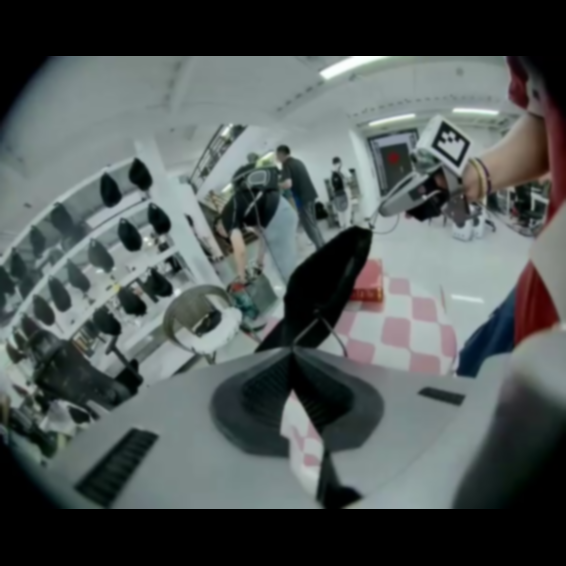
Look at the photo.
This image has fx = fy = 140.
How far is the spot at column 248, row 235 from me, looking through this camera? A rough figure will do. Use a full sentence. The spot at column 248, row 235 sits 4.3 metres from the camera.
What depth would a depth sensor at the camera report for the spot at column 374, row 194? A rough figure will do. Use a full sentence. The camera is separated from the spot at column 374, row 194 by 3.6 metres.
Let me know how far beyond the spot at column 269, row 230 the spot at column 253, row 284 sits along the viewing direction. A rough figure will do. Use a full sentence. The distance from the camera to the spot at column 253, row 284 minus the distance to the spot at column 269, row 230 comes out to 0.3 metres.
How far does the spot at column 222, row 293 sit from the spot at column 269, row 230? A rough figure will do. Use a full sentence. distance from the spot at column 269, row 230 to the spot at column 222, row 293 is roughly 0.6 metres
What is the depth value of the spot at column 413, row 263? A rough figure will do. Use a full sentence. The image puts the spot at column 413, row 263 at a depth of 1.4 metres.
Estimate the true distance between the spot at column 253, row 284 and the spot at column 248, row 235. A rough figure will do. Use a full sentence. The segment joining the spot at column 253, row 284 and the spot at column 248, row 235 has a length of 3.3 metres.
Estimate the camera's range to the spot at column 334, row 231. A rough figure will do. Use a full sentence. From the lens, the spot at column 334, row 231 is about 3.1 metres away.
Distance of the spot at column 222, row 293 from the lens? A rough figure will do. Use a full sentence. From the viewpoint of this photo, the spot at column 222, row 293 is 1.1 metres away.
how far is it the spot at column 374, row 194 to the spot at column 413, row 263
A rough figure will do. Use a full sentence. The direct distance between the spot at column 374, row 194 and the spot at column 413, row 263 works out to 3.6 metres.
